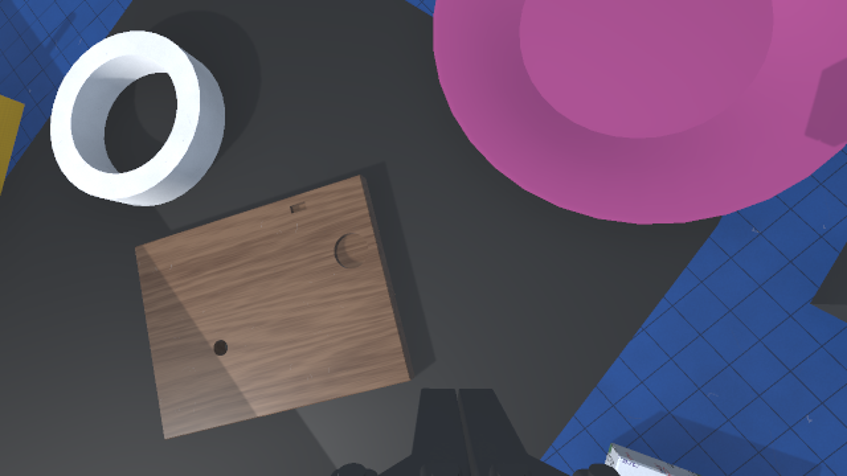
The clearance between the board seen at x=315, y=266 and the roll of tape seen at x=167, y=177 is 1.0 inches.
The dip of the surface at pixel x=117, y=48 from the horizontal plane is 0 deg.
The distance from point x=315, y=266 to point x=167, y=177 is 4.1 inches.
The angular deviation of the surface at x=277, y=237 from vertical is 90 deg.
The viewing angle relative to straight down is 13 deg.
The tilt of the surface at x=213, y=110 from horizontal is 90 deg.
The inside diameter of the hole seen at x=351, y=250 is 0.8 inches.
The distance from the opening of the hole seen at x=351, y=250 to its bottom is 0.2 inches.
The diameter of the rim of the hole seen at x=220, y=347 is 0.4 inches.
